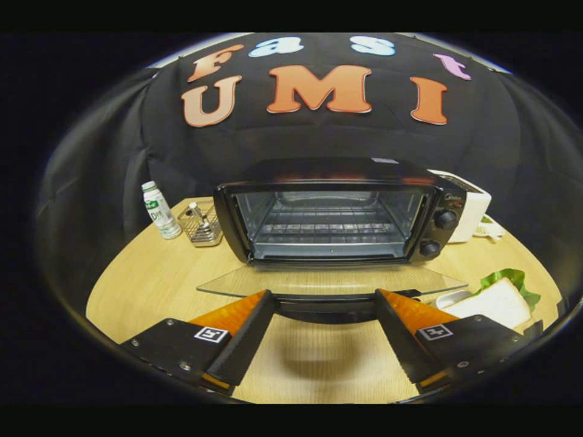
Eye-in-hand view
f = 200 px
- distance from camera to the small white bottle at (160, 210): 434 millimeters.
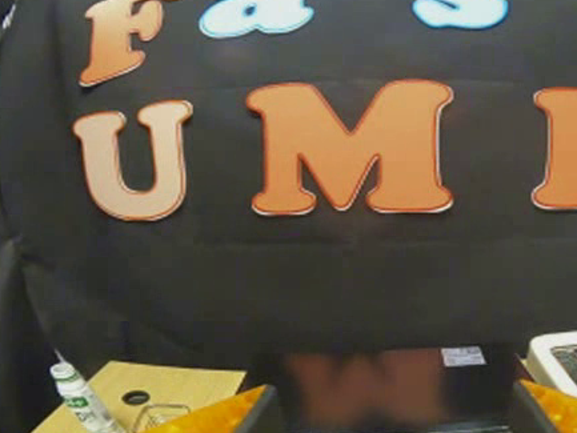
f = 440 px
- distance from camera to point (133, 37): 782 millimeters.
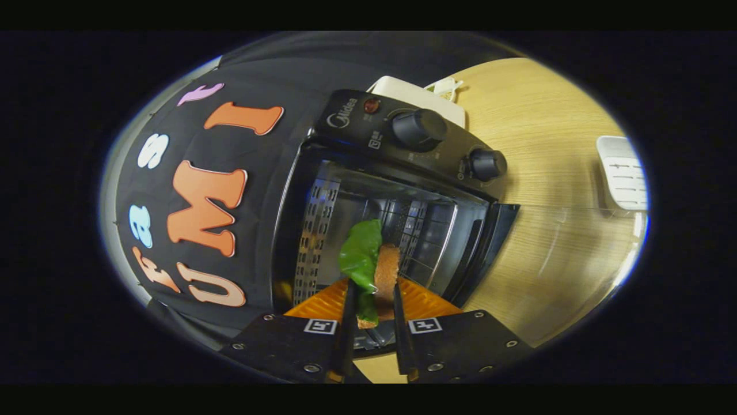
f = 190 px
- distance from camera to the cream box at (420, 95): 200 millimeters.
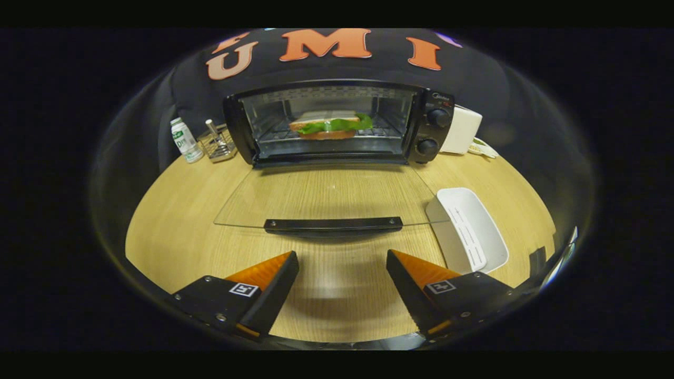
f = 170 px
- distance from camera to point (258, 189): 279 millimeters.
